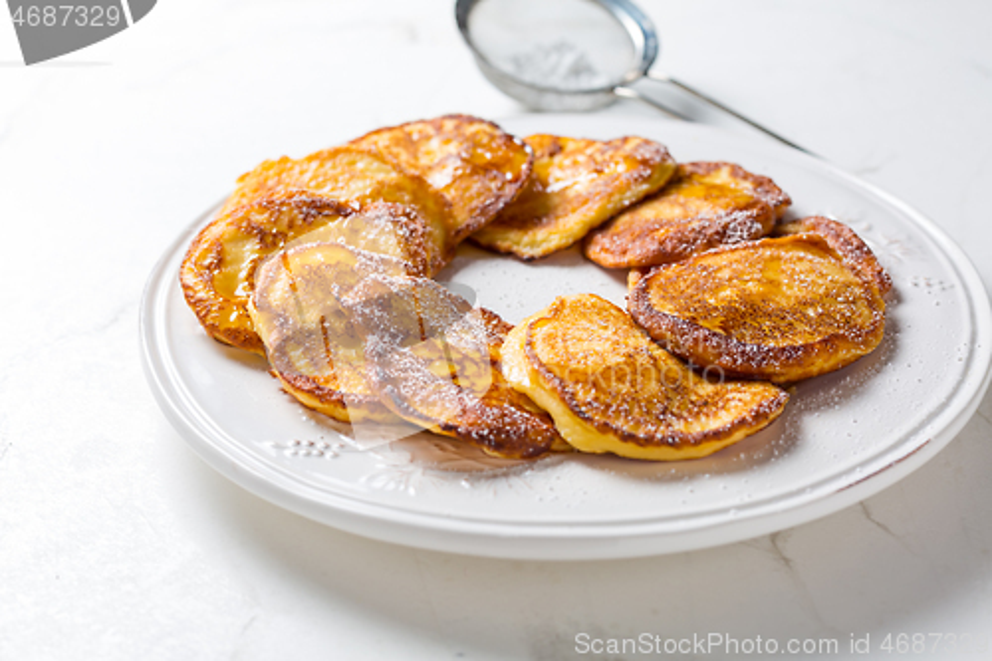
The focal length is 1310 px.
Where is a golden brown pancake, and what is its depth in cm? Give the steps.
Position in the image: (627, 386)
Edge pixels: (506, 342), (754, 431)
Size in pixels = √((754 − 506)² + (431 − 342)²) = 263 px
Actual size ≈ 7.5 cm
Distance from the camera = focal length × actual size ÷ size in pixels = 1310 × 7.5 ÷ 263 = 37.4 cm
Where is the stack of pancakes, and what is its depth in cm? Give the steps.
Position in the image: (574, 354)
Edge pixels: (187, 264), (883, 318)
Size in pixels = √((883 − 187)² + (318 − 264)²) = 698 px
Actual size ≈ 21.4 cm
Distance from the camera = focal length × actual size ÷ size in pixels = 1310 × 21.4 ÷ 698 = 40.2 cm
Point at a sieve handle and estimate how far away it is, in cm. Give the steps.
Position in the image: (727, 110)
Edge pixels: (649, 72), (814, 155)
Size in pixels = √((814 − 649)² + (155 − 72)²) = 185 px
Actual size ≈ 8.1 cm
Distance from the camera = focal length × actual size ÷ size in pixels = 1310 × 8.1 ÷ 185 = 57.4 cm
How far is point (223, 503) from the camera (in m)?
0.380
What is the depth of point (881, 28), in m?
0.663
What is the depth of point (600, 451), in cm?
36.3
